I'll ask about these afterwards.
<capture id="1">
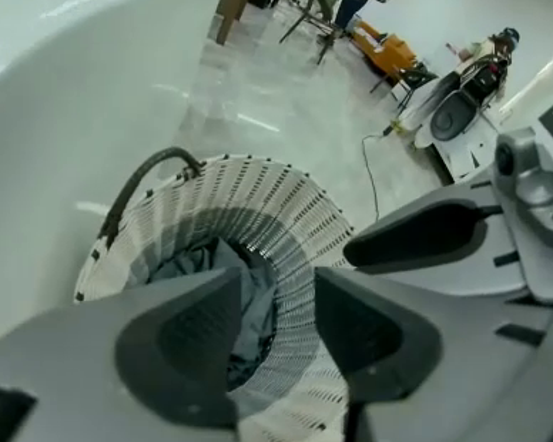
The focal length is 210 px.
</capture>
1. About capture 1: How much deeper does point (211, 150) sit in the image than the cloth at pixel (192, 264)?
31.9 cm.
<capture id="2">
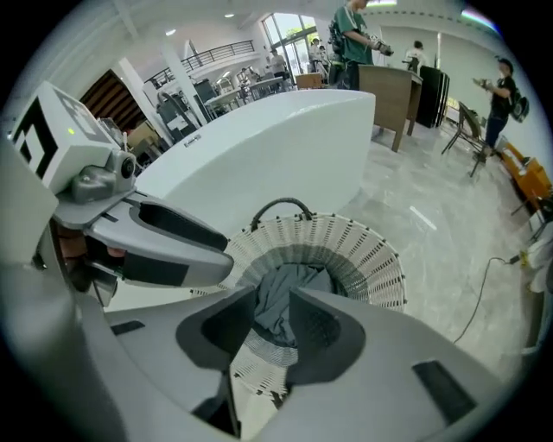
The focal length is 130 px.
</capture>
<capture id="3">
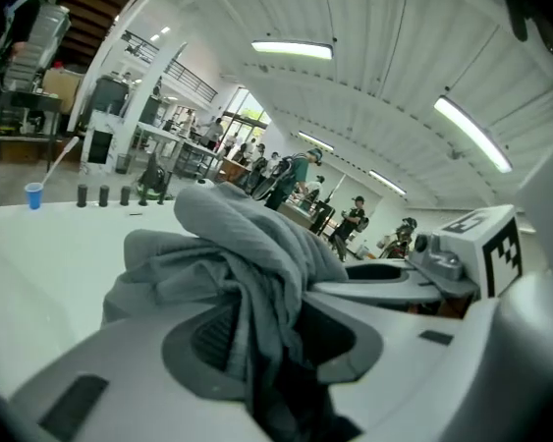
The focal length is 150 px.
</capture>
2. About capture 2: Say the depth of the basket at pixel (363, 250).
26.6 cm.
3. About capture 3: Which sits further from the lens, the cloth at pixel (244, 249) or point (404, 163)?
Point (404, 163).
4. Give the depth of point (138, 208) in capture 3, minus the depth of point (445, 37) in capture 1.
-131.5 cm.
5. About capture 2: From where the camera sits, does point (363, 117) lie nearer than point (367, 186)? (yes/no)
Yes.
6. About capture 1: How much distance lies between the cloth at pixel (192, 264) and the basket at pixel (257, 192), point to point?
20.6 cm.
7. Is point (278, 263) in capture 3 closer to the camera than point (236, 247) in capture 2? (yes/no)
Yes.
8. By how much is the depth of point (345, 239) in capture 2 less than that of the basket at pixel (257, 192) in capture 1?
12.3 cm.
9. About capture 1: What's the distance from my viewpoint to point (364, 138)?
139.4 cm.
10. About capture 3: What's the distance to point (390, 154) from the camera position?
282.7 cm.
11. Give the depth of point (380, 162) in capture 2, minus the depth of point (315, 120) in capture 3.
-262.4 cm.
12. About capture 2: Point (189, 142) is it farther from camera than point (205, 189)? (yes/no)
Yes.
